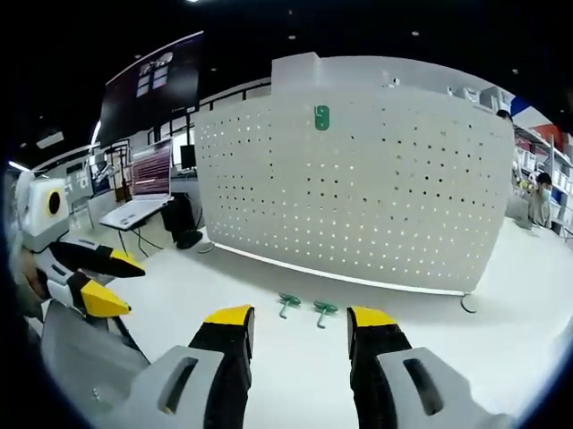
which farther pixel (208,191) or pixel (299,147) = pixel (208,191)
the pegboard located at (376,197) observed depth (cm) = 30
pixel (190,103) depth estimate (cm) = 46
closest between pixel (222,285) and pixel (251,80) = pixel (222,285)
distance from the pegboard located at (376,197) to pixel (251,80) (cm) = 410
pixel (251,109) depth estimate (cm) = 32
